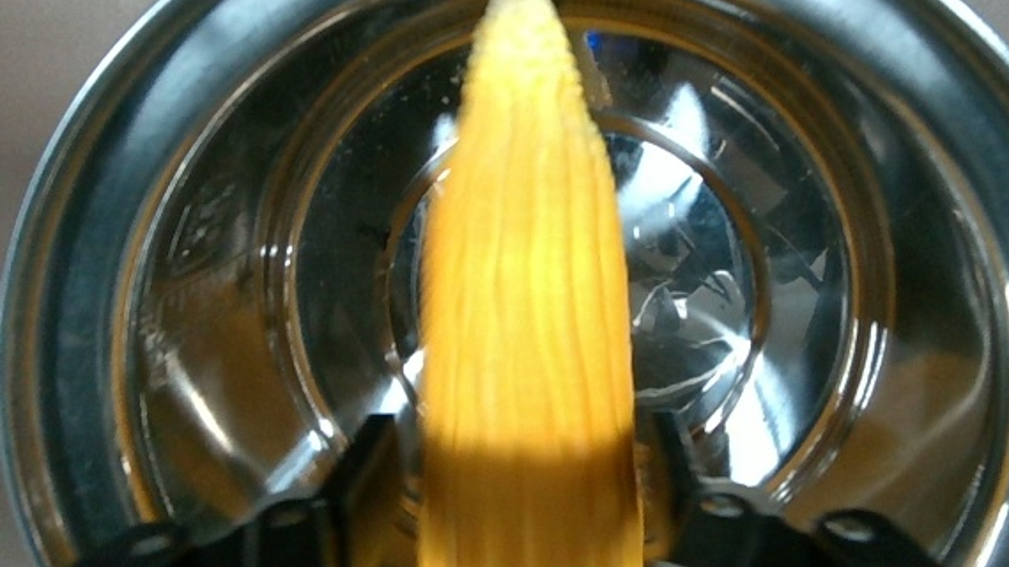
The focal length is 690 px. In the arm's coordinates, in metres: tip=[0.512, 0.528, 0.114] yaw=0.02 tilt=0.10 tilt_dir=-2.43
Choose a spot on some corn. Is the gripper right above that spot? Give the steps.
Corn: pixel (528, 495)
Where the gripper would land: (525, 438)
Offset right in the image ≈ 0.004 m
Offset up in the image ≈ 0.000 m
Image right, in the arm's axes = (cos(yaw), sin(yaw)) = (cos(0.02), sin(0.02)) = (1.000, 0.020)
Image up, in the arm's axes = (-sin(yaw), cos(yaw)) = (-0.020, 1.000)
Move = offset right × image right + offset up × image up = 0.004 × (1.000, 0.020) + 0.000 × (-0.020, 1.000) = (0.004, 0.000) m
New position = tip + move = (0.512, 0.528) + (0.004, 0.000) = (0.516, 0.528) m
Distance to move = √(0.004² + 0.000²) = 0.004 m
Lined up (within 0.02 m)? 0.004 < 0.02, so yes
